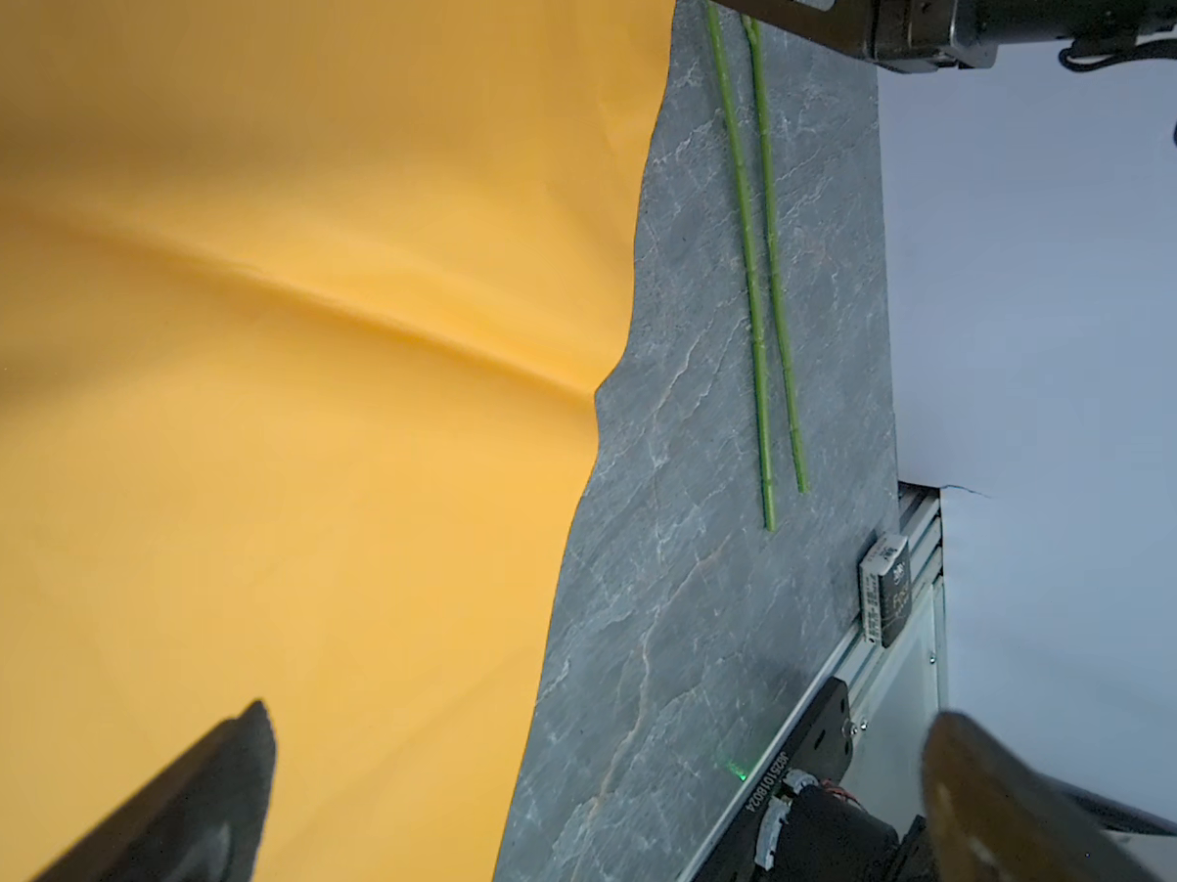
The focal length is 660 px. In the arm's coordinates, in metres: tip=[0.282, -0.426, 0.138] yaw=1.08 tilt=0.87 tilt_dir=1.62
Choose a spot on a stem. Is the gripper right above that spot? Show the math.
Stem: pixel (740, 173)
Where the gripper would land: (250, 567)
Gap right in the image ~ 0.227 m
Gap up in the image ~ 0.133 m
Image right, in the arm's axes = (cos(yaw), sin(yaw)) = (cos(1.08), sin(1.08)) = (0.471, 0.882)
Image up, in the arm's axes = (-sin(yaw), cos(yaw)) = (-0.882, 0.471)
Move = gap right * image right + gap up * image up = 0.227 * (0.471, 0.882) + 0.133 * (-0.882, 0.471) = (-0.010, 0.263) m
Target = tip + move = (0.282, -0.426) + (-0.010, 0.263) = (0.272, -0.163) m
Length of the move = sqrt((-0.010)**2 + 0.263**2) = 0.263 m
Lined up (within 0.02 m)? 0.263 >= 0.02, so no
